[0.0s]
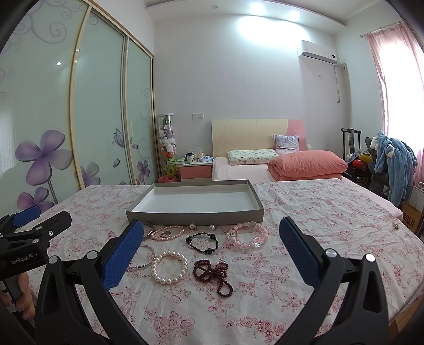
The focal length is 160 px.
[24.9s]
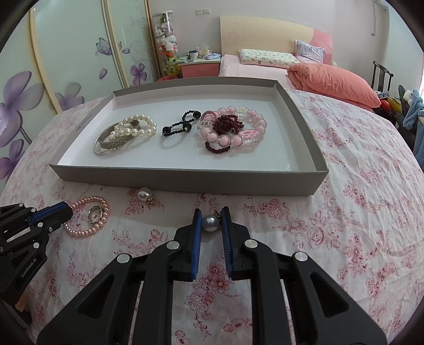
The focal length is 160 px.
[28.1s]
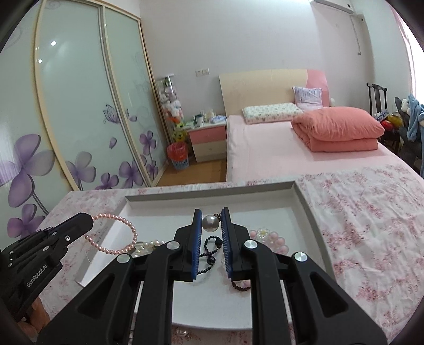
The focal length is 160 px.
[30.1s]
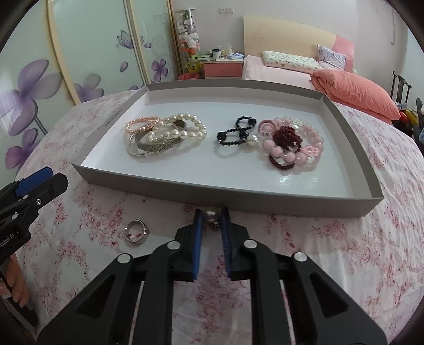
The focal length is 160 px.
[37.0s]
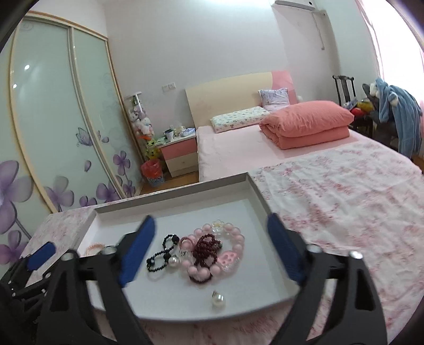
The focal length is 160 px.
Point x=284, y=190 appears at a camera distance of twenty-five centimetres.
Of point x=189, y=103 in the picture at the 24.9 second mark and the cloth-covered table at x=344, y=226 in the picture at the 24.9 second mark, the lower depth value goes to the cloth-covered table at x=344, y=226 in the picture at the 24.9 second mark.
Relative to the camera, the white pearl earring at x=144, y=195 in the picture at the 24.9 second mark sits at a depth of fourteen centimetres.
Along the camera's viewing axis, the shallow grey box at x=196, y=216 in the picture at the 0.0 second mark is thirty-four centimetres out.
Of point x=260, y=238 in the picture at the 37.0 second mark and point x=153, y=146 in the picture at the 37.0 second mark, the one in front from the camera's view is point x=260, y=238 in the picture at the 37.0 second mark.
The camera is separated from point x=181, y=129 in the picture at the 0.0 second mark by two hundred forty-two centimetres.
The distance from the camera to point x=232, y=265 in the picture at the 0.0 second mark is twenty-three centimetres.
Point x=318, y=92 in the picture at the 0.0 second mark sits two hundred fourteen centimetres from the camera.
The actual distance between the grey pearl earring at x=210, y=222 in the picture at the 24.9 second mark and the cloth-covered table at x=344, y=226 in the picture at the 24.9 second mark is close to twelve centimetres.
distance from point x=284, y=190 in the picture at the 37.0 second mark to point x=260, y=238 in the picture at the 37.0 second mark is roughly eleven centimetres
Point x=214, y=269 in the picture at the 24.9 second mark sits ten centimetres from the camera.
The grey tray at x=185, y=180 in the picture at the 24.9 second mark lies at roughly thirteen centimetres from the camera.
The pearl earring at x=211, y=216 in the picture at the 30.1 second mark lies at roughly twelve centimetres from the camera.
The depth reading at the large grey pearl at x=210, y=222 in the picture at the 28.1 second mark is twelve centimetres.
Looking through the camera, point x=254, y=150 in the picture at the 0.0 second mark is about two hundred twenty-six centimetres away.
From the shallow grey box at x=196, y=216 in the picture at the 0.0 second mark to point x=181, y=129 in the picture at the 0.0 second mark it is two hundred twenty-five centimetres.
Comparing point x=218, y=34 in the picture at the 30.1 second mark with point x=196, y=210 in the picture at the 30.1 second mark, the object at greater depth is point x=218, y=34 in the picture at the 30.1 second mark.
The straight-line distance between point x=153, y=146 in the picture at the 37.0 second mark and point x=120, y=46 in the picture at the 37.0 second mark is one hundred sixty-two centimetres.
